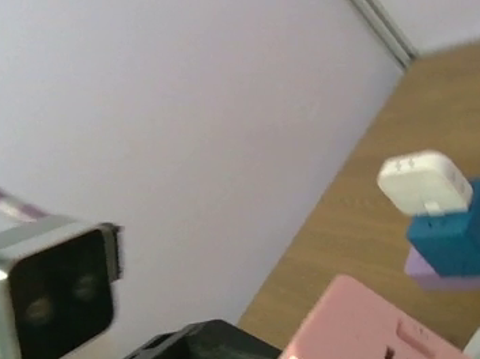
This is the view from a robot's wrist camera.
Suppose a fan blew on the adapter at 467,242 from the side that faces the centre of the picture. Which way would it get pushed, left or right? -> right
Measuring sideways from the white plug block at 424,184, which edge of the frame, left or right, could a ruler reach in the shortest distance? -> right
